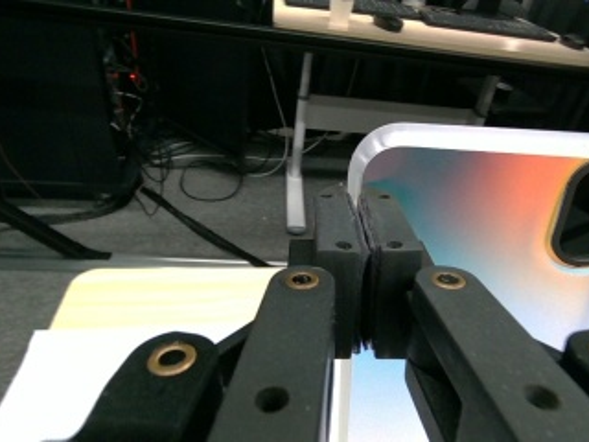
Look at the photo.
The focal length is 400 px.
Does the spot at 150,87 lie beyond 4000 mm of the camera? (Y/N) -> N
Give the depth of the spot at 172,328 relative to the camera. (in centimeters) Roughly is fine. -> roughly 39 cm
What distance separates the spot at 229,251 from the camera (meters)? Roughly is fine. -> roughly 1.37 m
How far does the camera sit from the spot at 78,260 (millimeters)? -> roughly 1289 mm
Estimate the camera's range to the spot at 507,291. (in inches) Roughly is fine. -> roughly 6 in
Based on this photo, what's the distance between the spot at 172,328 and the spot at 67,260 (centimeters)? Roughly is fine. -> roughly 107 cm
